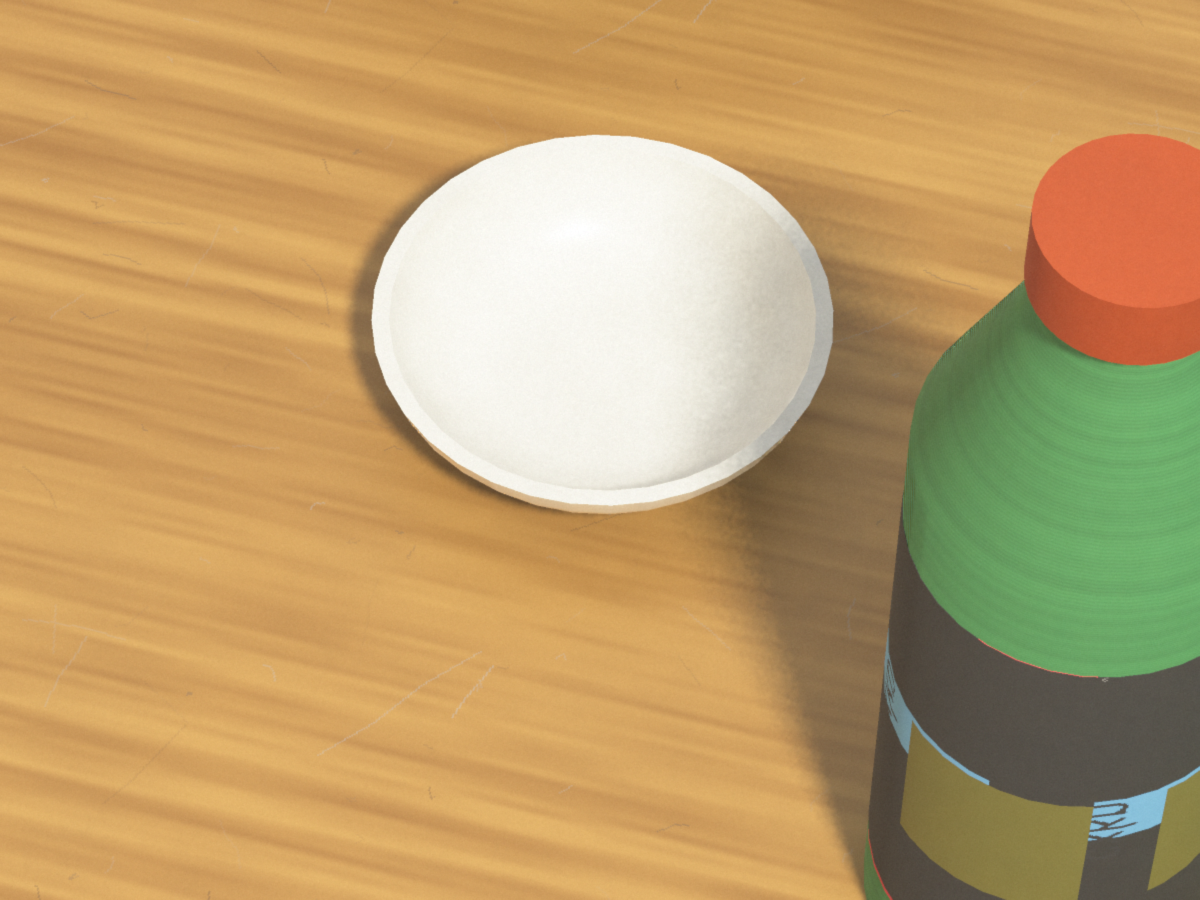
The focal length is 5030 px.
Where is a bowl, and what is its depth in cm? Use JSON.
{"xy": [602, 323], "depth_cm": 88.6}
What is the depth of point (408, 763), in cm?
83.8
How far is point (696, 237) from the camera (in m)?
0.891
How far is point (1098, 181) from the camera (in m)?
0.687
